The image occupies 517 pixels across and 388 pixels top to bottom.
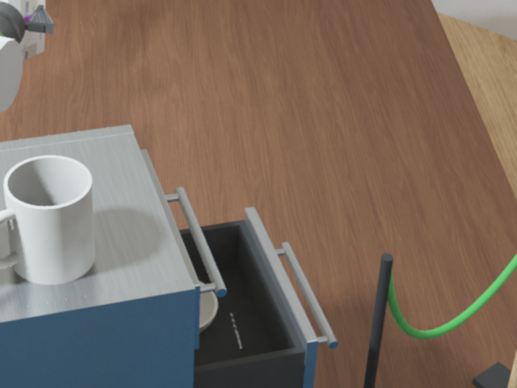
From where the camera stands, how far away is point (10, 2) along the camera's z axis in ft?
6.242

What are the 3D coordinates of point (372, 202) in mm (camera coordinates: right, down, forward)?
(191, 14, 2170)

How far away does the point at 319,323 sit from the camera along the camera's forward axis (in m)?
1.395

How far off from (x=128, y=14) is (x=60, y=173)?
145.4 cm

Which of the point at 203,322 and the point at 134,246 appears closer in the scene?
the point at 134,246

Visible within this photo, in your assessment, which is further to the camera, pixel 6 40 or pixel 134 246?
pixel 6 40

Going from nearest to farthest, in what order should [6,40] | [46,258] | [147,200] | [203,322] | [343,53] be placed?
[46,258], [147,200], [203,322], [6,40], [343,53]

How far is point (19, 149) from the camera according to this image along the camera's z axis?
1.348 meters

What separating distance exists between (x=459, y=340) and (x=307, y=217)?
35.1cm

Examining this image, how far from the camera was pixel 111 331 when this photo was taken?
119.3 centimetres

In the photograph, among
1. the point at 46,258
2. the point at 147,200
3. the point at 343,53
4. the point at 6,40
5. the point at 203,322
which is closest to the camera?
the point at 46,258

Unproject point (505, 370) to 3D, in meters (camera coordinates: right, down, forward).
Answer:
(0.353, 0.253, 1.855)

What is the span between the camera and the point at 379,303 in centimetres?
144.1

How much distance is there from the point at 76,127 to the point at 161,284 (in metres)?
1.148

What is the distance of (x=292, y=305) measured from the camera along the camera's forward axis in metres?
1.358

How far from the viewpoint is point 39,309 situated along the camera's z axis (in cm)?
116.1

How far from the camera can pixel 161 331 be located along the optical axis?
121.3 cm

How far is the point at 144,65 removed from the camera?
2470 mm

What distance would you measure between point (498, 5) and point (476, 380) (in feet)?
8.095

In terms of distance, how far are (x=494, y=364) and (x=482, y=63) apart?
7.466 feet

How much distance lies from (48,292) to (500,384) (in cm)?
86.2

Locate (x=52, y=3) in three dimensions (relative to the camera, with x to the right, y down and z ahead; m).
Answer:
(-0.420, -0.387, 2.635)

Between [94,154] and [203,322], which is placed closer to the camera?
[94,154]
